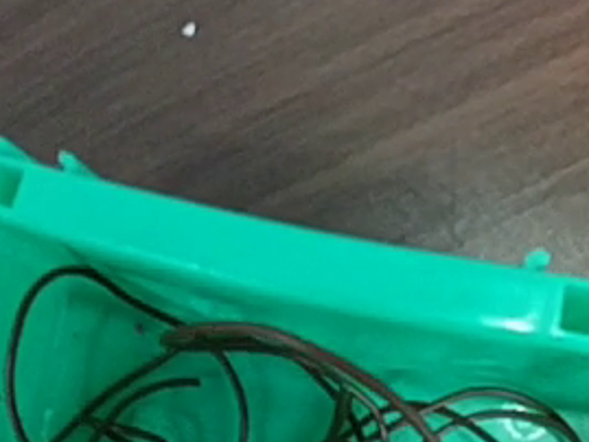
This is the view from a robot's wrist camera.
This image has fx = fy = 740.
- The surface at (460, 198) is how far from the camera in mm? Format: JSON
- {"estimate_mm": 178}
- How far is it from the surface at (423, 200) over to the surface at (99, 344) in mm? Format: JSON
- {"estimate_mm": 89}
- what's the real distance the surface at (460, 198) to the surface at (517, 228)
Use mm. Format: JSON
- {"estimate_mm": 16}
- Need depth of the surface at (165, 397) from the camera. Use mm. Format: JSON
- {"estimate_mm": 176}
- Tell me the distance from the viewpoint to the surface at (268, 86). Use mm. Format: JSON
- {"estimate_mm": 194}
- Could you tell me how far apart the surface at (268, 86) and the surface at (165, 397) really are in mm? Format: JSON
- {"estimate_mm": 84}
